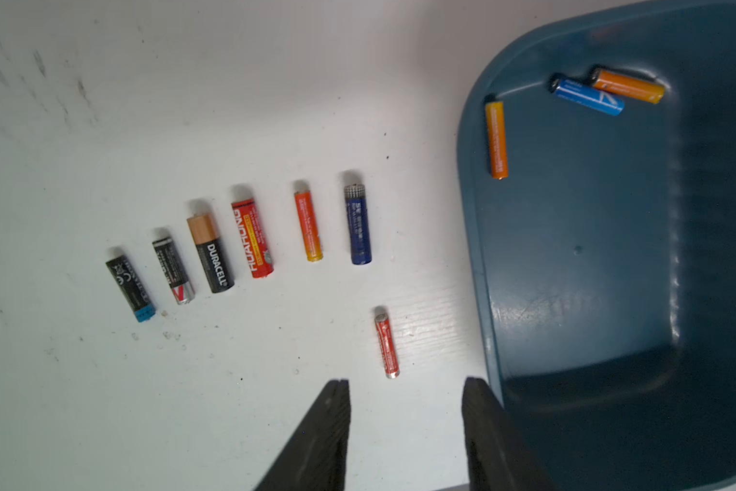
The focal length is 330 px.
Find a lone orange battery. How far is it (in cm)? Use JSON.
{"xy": [497, 138], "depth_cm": 19.3}
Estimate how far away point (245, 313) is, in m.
0.22
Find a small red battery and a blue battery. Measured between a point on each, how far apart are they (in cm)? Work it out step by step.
Small red battery: at (386, 343), depth ≈ 22.2 cm
Blue battery: at (589, 97), depth ≈ 19.0 cm
Difference in the image plane ≈ 19.1 cm
Depth difference = 22.2 - 19.0 = 3.2 cm
Total distance = √(difference in the image plane² + depth difference²) = √(19.1² + 3.2²) = 19.4 cm
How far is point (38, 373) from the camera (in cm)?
22.8
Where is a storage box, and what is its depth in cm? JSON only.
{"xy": [654, 276], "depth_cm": 22.3}
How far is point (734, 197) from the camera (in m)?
0.18
